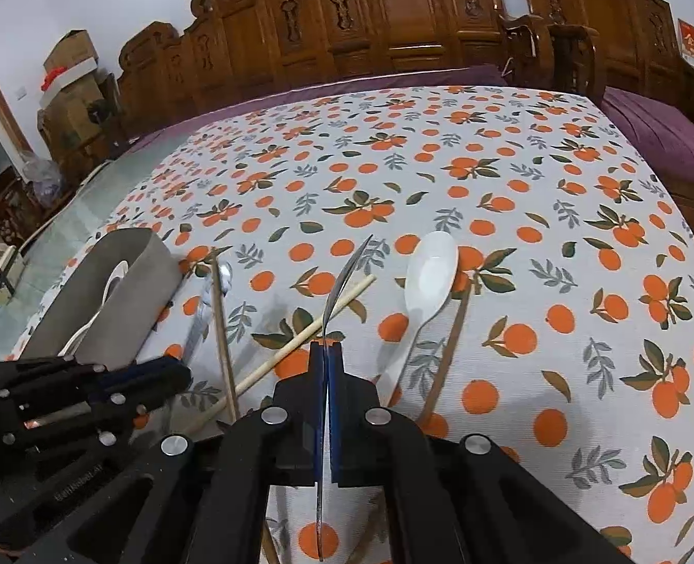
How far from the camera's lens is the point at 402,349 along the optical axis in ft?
0.59

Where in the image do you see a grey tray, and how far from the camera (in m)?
(140, 283), 0.227 m

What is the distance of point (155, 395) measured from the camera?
13.1 cm

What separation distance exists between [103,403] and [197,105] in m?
1.67

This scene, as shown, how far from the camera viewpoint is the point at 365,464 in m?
0.07

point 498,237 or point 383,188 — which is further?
point 383,188

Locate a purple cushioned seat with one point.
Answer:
(667,143)

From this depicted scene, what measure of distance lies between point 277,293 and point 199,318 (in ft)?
0.23

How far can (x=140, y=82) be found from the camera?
4.270ft

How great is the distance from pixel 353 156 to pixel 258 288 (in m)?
0.20

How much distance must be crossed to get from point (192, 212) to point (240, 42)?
1.22 metres

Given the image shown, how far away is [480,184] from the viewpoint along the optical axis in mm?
270

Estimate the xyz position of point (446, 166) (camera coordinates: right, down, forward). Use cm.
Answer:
(10.3, -11.6, 29.9)

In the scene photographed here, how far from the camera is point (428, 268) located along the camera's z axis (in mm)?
202

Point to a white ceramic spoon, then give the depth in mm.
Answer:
(427, 288), 197 mm

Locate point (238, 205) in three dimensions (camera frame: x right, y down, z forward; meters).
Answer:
(-0.122, -0.087, 0.341)

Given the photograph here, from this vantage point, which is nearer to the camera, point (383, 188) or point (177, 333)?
point (177, 333)

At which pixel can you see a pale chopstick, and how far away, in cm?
(282,353), 20.1 cm

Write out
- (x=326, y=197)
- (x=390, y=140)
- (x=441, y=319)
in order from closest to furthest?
1. (x=441, y=319)
2. (x=326, y=197)
3. (x=390, y=140)

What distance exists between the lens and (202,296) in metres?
0.26

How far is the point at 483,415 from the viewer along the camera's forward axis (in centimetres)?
14.7

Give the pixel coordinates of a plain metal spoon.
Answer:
(344, 277)
